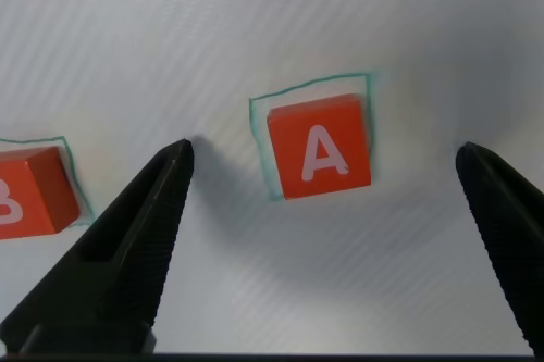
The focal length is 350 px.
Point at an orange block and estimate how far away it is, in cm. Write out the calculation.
Location: (12, 189)
Edges: (11, 151), (20, 236)
Size in pixels = sqrt((20 - 11)**2 + (236 - 151)**2) = 85 px
Real size ~ 3.0 cm
Depth = focal length * real size / size in pixels = 350 * 3.0 / 85 = 12.4 cm
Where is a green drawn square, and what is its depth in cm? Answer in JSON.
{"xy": [368, 85], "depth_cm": 12.0}
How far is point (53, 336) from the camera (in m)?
0.061
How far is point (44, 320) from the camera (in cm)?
6.3
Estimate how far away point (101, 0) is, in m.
0.112
